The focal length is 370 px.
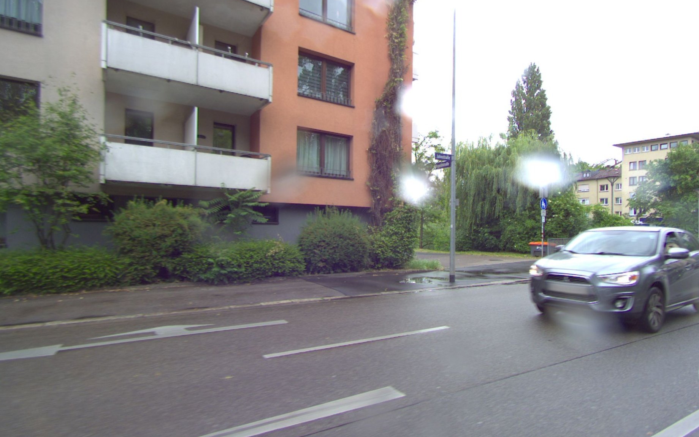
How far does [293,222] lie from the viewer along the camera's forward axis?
13660 mm

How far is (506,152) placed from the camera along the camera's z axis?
25.9 meters

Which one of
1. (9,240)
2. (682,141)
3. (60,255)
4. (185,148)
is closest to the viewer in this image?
(60,255)

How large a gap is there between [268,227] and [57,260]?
600 centimetres

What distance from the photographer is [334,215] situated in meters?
12.6

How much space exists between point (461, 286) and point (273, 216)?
6938 mm

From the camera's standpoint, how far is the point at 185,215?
1001 cm

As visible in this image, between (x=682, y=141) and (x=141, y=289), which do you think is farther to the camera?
(x=682, y=141)

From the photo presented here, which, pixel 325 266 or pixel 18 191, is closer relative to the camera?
pixel 18 191

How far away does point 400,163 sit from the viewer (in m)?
15.4

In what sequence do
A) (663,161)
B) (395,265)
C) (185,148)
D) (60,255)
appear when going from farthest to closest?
(663,161), (395,265), (185,148), (60,255)

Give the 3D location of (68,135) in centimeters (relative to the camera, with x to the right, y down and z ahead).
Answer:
(-656, -186, 885)

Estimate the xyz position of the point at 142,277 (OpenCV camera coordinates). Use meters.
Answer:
(-5.28, 1.45, 9.61)

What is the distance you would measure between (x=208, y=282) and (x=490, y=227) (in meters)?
19.9

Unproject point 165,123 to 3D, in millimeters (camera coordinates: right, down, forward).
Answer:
(-5844, -2902, 11990)

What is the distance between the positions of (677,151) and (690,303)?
2430 inches

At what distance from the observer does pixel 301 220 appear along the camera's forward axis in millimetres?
12314

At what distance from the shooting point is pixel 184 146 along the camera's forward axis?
39.6ft

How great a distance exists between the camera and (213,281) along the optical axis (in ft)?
33.2

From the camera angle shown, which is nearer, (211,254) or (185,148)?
(211,254)

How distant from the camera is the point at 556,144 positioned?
25638 mm

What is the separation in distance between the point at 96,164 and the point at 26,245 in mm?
2752

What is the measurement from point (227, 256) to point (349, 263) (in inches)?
162
